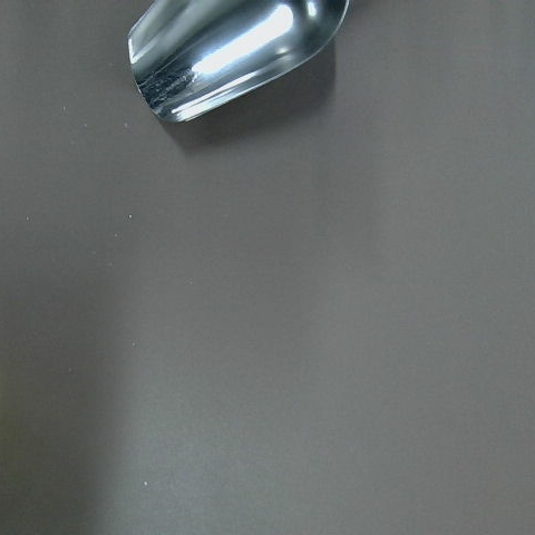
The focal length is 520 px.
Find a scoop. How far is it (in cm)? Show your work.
Pixel: (198, 52)
Opposite edges: (130, 61), (305, 61)
Apparent span = 305 - 130 = 175 px
True span ≈ 11.2 cm
Distance = focal length · true span / apparent span = 520 · 11.2 / 175 = 33.3 cm
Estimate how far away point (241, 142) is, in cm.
34.7
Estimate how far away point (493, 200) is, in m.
0.34
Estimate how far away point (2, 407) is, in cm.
34.9
